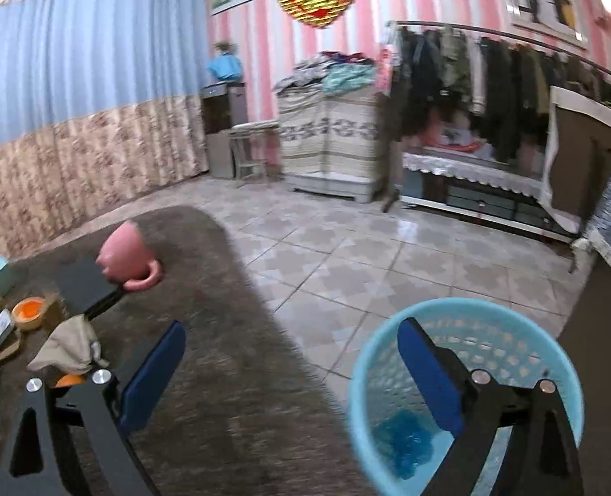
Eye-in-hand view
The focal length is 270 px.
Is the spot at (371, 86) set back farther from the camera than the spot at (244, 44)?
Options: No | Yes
No

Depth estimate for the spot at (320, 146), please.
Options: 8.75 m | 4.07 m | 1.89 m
1.89 m

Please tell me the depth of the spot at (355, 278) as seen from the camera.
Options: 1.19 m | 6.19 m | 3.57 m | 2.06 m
1.19 m

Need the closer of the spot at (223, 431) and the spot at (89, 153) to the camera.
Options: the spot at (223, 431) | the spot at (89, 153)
the spot at (223, 431)

